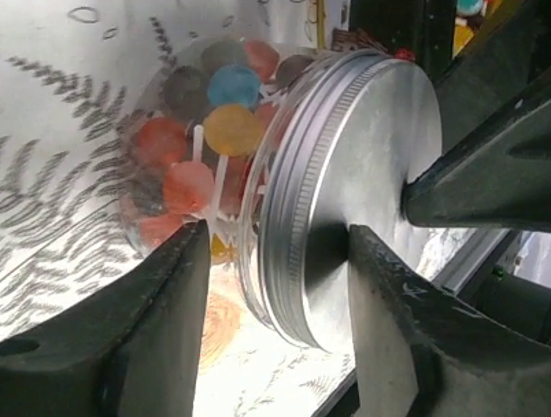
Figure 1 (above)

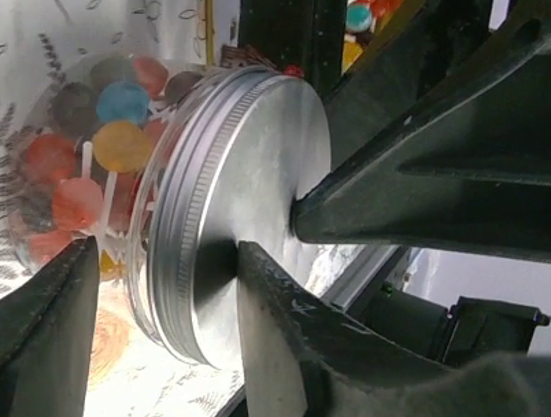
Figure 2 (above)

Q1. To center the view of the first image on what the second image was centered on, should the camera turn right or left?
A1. Right

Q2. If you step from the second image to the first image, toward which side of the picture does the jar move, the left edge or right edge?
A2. Right edge

